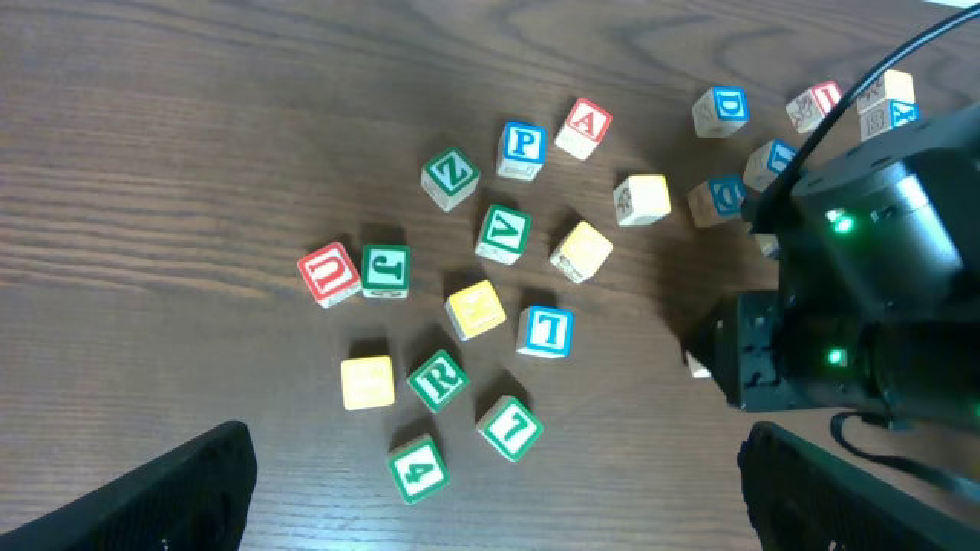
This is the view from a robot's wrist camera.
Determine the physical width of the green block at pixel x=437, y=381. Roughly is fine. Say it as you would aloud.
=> thirty millimetres
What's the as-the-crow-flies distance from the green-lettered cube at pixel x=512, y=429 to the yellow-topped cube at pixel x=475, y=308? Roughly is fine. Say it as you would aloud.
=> eighty-one millimetres
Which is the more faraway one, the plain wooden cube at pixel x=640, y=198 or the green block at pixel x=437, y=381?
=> the plain wooden cube
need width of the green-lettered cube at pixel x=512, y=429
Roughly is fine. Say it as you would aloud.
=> thirty-four millimetres
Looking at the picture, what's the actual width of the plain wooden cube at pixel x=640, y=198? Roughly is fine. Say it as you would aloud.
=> forty millimetres
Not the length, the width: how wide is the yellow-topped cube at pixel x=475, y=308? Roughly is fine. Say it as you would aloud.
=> thirty-five millimetres
